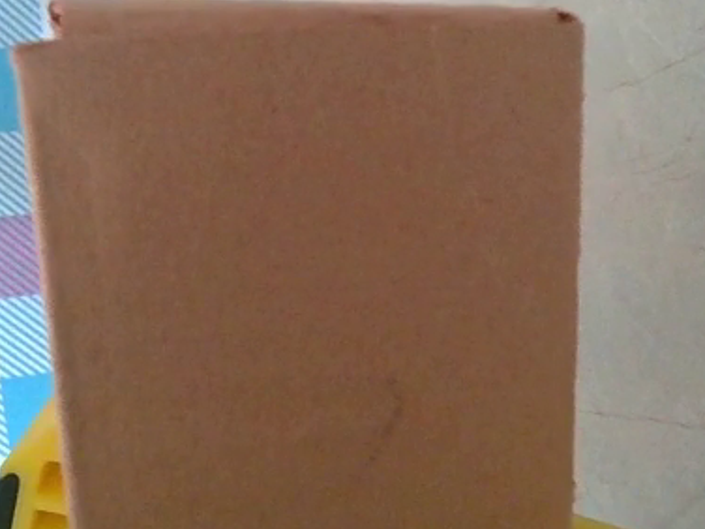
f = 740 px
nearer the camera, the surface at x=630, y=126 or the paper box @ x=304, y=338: The paper box @ x=304, y=338
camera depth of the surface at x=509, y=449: 6.2 cm
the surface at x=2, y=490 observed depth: 18.2 cm
